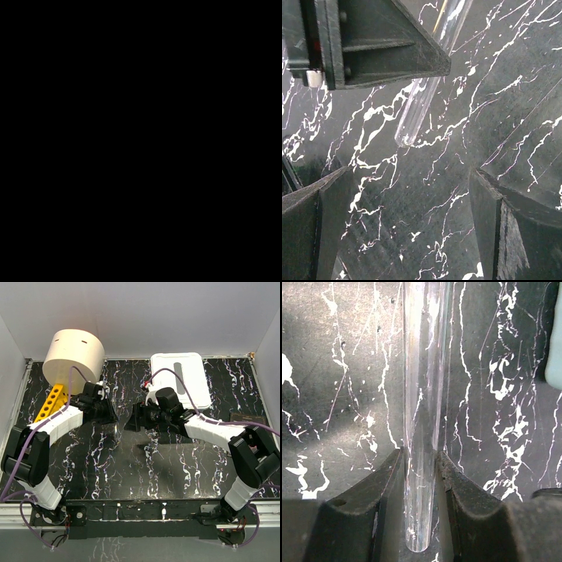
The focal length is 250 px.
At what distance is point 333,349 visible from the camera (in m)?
0.169

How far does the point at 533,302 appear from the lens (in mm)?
234

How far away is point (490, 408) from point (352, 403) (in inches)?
5.26

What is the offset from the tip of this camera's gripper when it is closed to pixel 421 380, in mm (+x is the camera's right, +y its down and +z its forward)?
(1, -39, -29)

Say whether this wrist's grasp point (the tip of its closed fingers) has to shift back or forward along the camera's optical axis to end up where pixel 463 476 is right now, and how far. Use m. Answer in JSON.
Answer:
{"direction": "back", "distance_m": 0.047}

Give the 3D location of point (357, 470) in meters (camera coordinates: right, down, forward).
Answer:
(-0.052, 0.039, 0.203)

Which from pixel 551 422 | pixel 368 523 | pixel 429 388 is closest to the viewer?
pixel 368 523

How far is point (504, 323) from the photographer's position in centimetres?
22.6

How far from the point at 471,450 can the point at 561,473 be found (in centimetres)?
17.5

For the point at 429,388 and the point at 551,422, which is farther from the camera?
the point at 551,422

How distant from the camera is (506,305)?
221 mm

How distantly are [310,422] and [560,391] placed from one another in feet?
0.879

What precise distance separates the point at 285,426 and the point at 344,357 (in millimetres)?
61

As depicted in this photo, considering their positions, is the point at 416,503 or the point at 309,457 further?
the point at 309,457

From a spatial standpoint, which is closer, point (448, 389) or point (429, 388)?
point (429, 388)

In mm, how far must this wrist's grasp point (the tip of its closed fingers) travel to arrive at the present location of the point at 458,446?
103

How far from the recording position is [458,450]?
246 mm

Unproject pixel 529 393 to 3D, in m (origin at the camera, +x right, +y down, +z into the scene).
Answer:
(0.114, -0.030, 0.268)

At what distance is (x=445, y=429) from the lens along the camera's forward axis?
0.232 meters

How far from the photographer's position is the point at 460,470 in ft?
0.837

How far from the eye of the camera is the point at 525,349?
24.6 centimetres

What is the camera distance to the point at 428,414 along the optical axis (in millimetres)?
126

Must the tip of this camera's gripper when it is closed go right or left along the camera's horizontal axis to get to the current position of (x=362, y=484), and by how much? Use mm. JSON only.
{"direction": "left", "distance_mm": 20}

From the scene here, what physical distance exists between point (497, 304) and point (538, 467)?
20.5 cm

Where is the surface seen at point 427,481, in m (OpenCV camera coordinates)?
(0.003, 0.034, 0.146)

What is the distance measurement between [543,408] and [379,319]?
0.685 ft

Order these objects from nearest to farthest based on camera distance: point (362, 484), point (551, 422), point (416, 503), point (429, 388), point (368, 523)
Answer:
point (368, 523) < point (362, 484) < point (429, 388) < point (416, 503) < point (551, 422)
